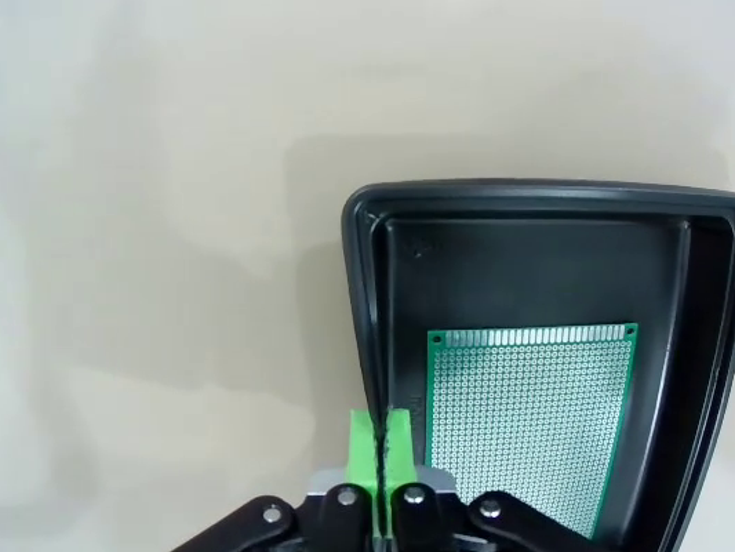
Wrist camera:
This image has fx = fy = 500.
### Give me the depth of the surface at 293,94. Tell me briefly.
Estimated at 0.149 m.

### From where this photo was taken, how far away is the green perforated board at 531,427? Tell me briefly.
Somewhere near 0.178 m.

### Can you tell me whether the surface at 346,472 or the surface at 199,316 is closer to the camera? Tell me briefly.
I'd say the surface at 346,472.

